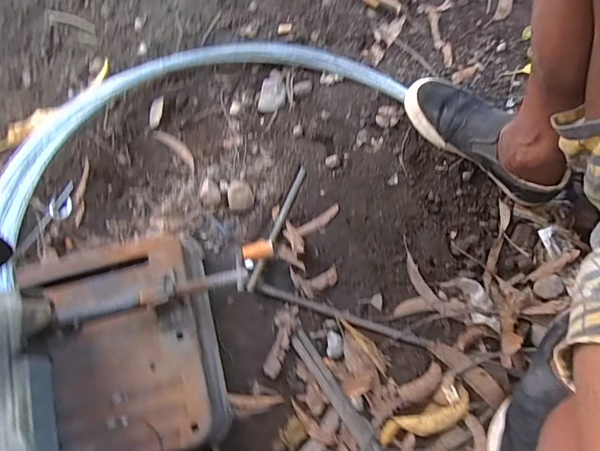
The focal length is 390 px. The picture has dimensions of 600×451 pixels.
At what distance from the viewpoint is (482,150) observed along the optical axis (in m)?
0.56

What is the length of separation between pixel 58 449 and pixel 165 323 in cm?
17.0

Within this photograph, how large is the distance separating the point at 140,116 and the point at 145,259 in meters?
0.26

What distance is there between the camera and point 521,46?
0.66 meters

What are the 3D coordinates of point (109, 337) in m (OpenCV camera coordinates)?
(-0.238, 0.140, 0.486)

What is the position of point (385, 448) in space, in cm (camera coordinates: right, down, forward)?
(11.6, 30.1, 52.6)

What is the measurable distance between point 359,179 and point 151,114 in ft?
1.17

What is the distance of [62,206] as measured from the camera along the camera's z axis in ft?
2.02

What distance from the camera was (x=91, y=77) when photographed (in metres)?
0.66

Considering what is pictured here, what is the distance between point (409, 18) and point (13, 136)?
68.9 centimetres

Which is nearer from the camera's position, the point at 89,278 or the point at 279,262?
the point at 89,278

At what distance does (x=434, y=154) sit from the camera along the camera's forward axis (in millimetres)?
620

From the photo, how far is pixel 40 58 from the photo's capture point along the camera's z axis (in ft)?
2.22

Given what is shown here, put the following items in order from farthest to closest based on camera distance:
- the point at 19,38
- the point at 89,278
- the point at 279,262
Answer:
the point at 19,38
the point at 279,262
the point at 89,278

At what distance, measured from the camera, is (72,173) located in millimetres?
635

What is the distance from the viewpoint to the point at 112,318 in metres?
0.49

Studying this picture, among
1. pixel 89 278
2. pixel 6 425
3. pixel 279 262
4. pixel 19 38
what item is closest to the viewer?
pixel 6 425

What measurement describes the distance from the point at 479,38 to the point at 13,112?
79.5 centimetres

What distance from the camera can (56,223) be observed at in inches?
23.99

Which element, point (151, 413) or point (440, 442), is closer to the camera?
point (151, 413)

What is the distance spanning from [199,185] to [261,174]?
0.10m

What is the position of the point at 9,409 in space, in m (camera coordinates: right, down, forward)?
(-0.310, 0.196, 0.414)

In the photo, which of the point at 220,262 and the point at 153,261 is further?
the point at 220,262
